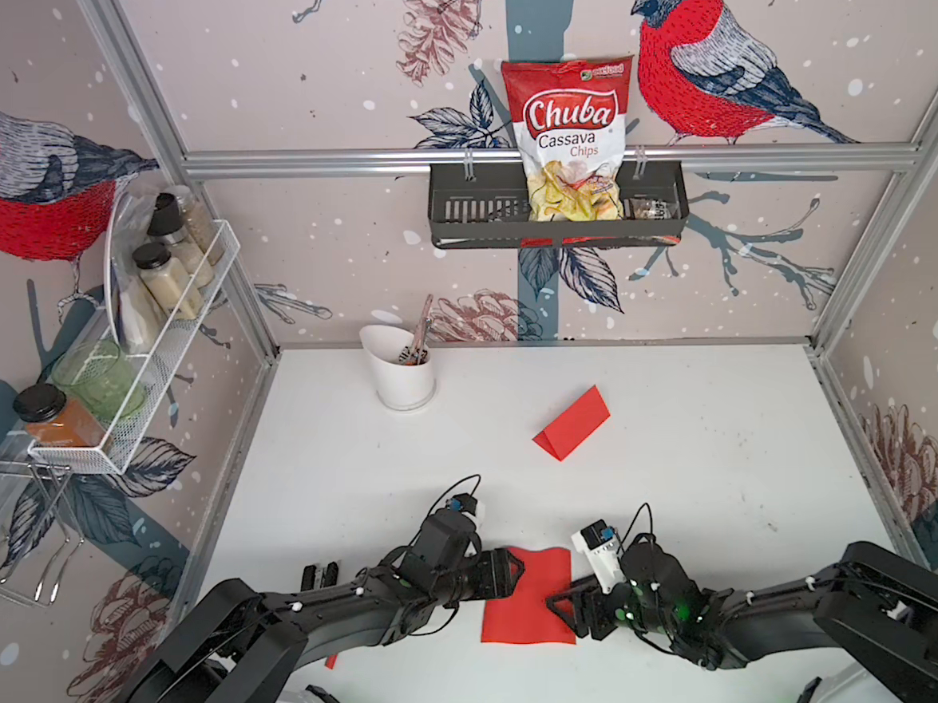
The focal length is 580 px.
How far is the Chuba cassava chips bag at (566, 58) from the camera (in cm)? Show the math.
Edges: (500, 61), (632, 54)
Real size ≈ 18.3 cm
Apparent size = √((632 − 500)² + (61 − 54)²) = 132 px
Distance = focal length × real size / apparent size = 580 × 18.3 / 132 = 80.4 cm
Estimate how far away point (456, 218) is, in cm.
94.3
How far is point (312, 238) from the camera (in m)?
1.090
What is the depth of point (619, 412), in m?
1.109
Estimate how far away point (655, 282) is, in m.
1.190
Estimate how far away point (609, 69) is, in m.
0.804
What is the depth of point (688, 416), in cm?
110.8
